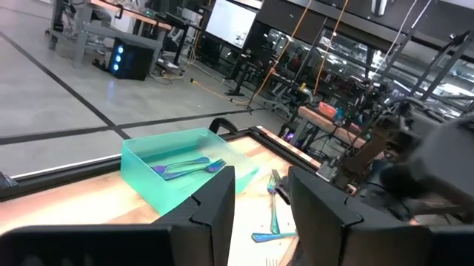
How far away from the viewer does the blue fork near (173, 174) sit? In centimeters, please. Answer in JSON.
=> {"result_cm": 49.3}
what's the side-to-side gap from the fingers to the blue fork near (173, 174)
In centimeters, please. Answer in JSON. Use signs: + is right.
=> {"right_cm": -14.7}
